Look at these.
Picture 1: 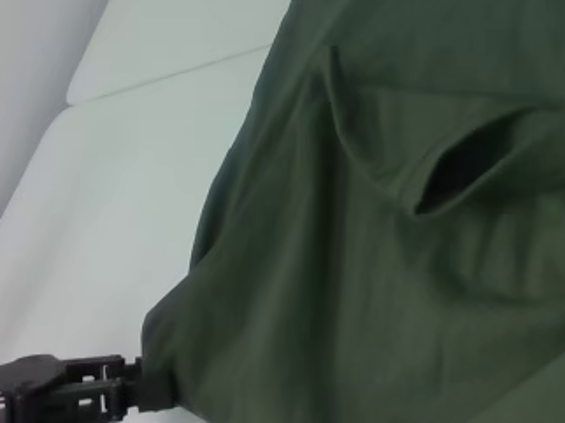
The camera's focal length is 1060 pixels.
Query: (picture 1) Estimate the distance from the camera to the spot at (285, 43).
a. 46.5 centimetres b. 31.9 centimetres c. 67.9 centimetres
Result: c
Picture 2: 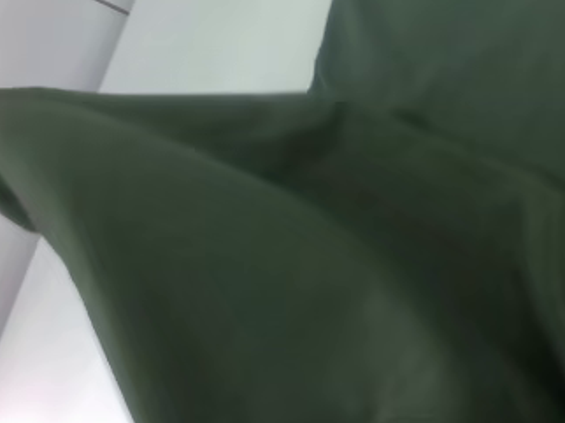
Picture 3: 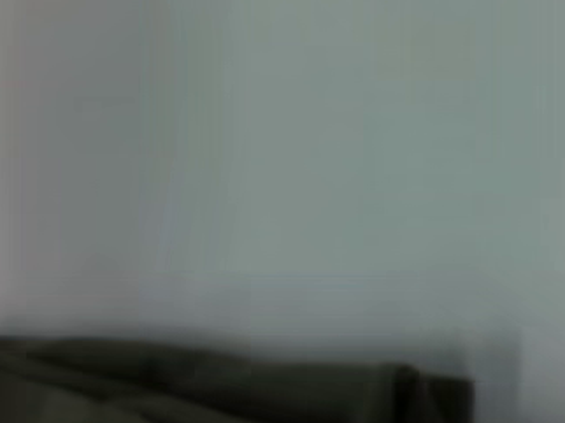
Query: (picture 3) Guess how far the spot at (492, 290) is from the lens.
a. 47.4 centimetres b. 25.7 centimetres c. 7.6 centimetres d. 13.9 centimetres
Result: b
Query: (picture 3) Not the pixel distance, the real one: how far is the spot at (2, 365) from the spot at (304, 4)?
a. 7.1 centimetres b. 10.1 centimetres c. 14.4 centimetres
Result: c
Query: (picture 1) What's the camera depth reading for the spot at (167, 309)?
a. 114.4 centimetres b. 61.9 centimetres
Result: b
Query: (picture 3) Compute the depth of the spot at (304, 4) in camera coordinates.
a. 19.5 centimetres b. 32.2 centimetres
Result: b
